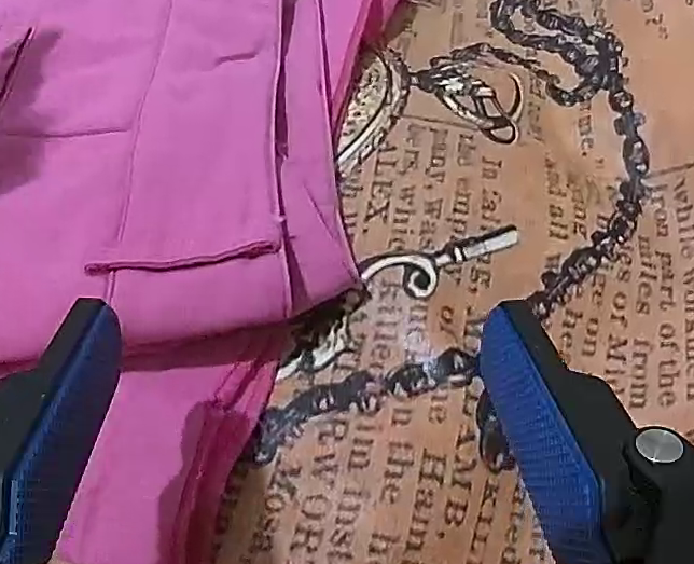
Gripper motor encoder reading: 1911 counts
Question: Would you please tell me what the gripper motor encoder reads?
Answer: 1911 counts

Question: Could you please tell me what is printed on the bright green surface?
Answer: The surface is orange-brown, not green; it has text and chains printed on it.

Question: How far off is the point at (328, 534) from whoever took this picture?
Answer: ~0.145 meters

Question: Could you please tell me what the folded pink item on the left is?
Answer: A folded piece of fabric or clothing

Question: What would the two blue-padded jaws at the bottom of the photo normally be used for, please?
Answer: They are normally used for gripping and picking up objects.

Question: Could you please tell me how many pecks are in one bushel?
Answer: There are four pecks in one bushel.

